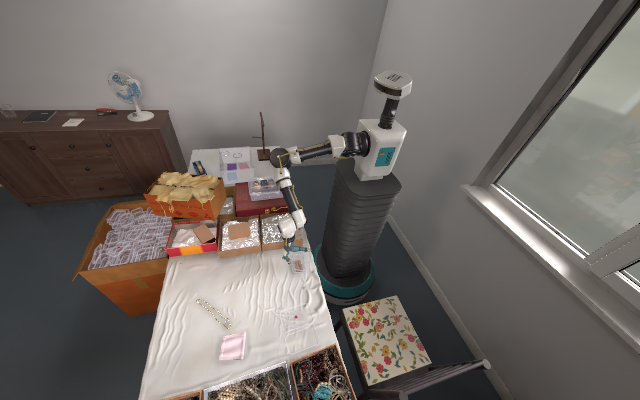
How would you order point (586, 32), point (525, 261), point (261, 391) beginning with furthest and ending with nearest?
1. point (525, 261)
2. point (586, 32)
3. point (261, 391)

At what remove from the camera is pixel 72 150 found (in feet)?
6.533

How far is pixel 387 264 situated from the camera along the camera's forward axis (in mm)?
2201

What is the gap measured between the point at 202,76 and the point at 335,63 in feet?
4.486

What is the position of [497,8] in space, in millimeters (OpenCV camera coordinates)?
(1017, -1097, 1305)

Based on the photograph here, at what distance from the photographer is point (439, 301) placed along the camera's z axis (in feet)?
6.480

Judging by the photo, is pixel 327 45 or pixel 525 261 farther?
pixel 327 45

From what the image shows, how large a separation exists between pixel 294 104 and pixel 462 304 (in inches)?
99.91

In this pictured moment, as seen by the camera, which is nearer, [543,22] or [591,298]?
[591,298]

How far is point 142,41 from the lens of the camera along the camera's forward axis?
1.942 m

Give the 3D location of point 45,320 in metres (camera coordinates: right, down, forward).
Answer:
(-1.891, 0.830, 1.570)

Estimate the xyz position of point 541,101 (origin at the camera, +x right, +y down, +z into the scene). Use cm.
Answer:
(118.8, -52.8, 122.2)

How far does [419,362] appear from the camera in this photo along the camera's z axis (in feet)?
4.011

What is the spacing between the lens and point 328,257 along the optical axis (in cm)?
174.0

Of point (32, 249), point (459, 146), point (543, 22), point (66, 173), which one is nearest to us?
point (543, 22)

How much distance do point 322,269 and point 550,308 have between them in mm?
1348

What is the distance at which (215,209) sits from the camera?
4.217ft

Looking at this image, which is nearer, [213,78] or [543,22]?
[543,22]

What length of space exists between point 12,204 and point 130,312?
6.412 feet

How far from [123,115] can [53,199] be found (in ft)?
3.603

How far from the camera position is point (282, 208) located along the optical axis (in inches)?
56.50

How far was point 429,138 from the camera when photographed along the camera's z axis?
190.2 centimetres

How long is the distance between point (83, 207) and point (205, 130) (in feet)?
4.668
